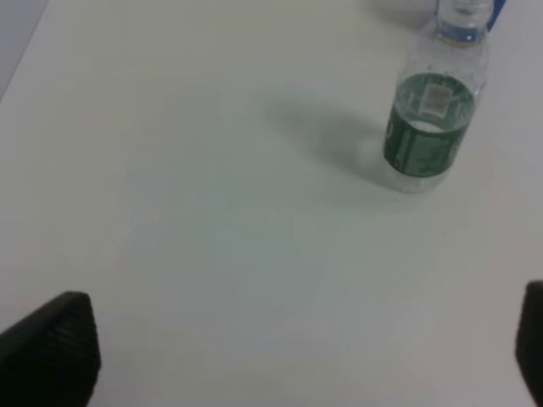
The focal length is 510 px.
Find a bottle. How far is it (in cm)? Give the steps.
Pixel: (442, 80)
Edge pixels: (399, 77), (476, 106)
Apparent span = √((476 − 399)² + (106 − 77)²) = 82 px
True span ≈ 5.4 cm
Distance = focal length × true span ÷ apparent span = 510 × 5.4 ÷ 82 = 33.6 cm
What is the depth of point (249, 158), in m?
0.45
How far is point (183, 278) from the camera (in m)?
0.38
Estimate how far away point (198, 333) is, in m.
0.35
